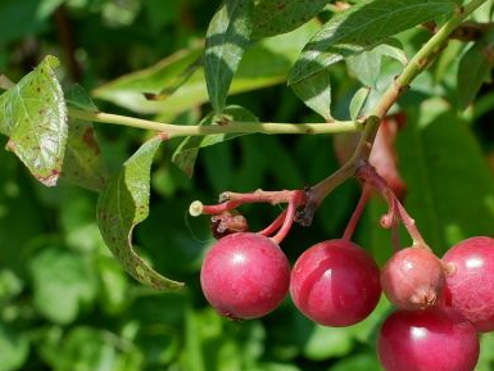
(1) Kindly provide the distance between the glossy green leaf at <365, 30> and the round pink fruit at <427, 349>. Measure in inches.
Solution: 1.7 inches.
